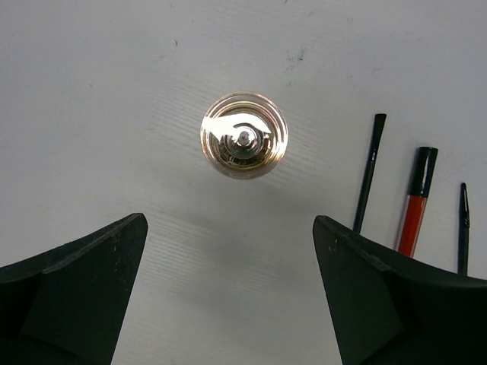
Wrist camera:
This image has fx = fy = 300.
### Seen in this image, does the red stick at pixel 415,201 lie right or left of the gripper?
right

### Assuming the red stick at pixel 415,201 stays put, should the small bottle at pixel 244,135 be carried down or up in the picture to reach it?
down

### Judging by the photo, is the small bottle at pixel 244,135 more to the left or more to the right than the black stick at pixel 369,173?
left

